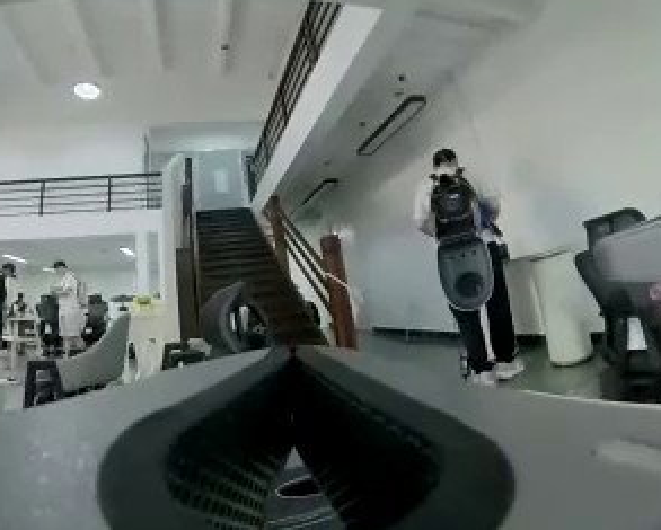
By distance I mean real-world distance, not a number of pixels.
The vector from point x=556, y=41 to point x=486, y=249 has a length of 5.2 feet.
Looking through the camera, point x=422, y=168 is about 12.0 feet away.
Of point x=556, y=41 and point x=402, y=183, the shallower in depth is point x=556, y=41.
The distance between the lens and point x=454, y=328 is 12.3 feet.
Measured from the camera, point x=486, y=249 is 7.1 feet away.
